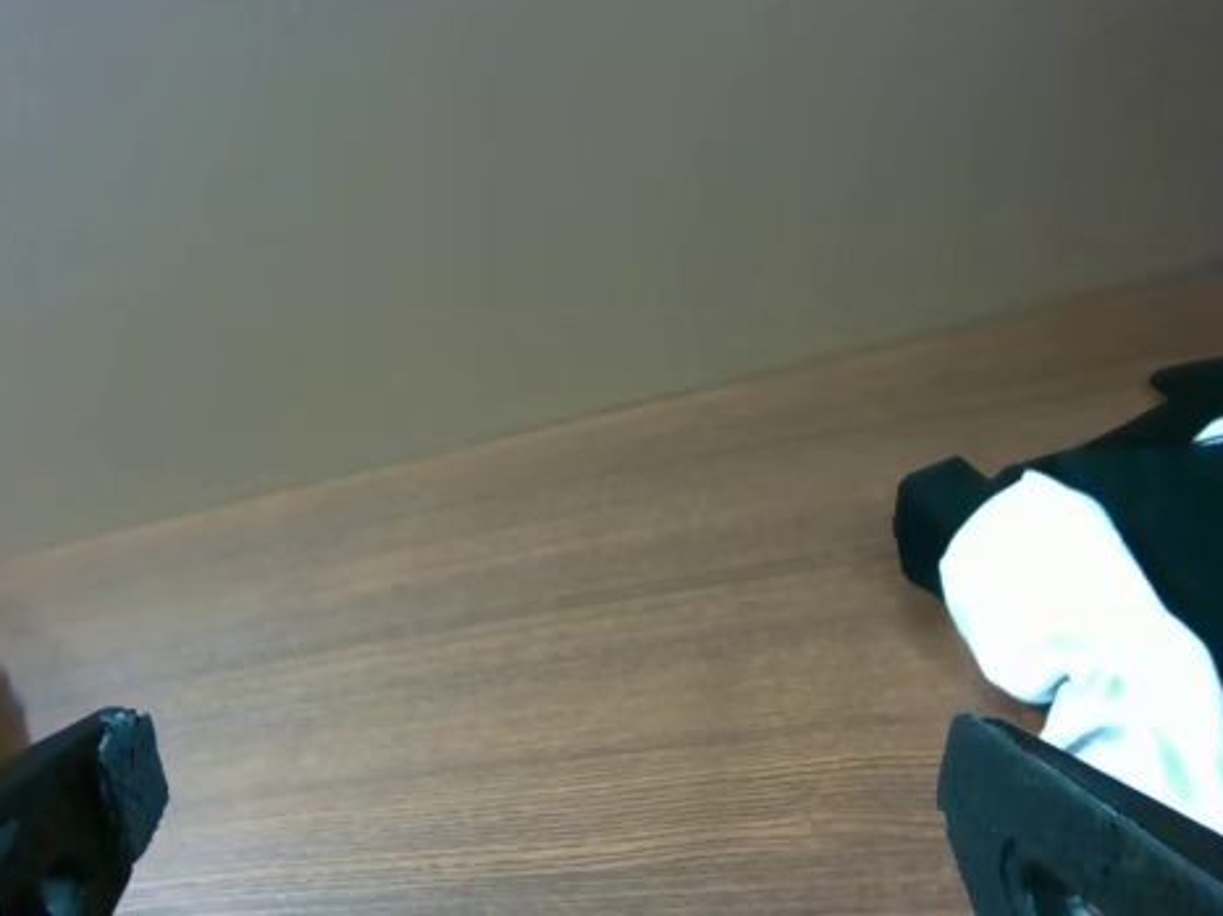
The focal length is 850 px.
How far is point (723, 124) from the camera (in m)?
0.53
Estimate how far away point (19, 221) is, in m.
0.61
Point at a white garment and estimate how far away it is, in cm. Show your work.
Location: (1079, 644)
Endpoints: (1047, 718), (1178, 621)
Size in pixels = √((1178 - 1047)² + (718 - 621)²) = 163 px
Actual size ≈ 5.3 cm
Distance from the camera = focal length · actual size / size in pixels = 850 · 5.3 / 163 = 27.6 cm
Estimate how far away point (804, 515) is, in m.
0.45
